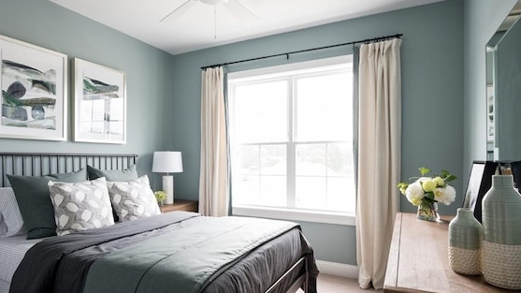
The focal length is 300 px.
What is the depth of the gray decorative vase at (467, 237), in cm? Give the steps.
Opposite edges: (464, 207), (464, 275)
Physical size: about 25.0 cm
Apparent size = 275 - 207 = 68 px
Distance from the camera = focal length * physical size / apparent size = 300 * 25.0 / 68 = 110.3 cm
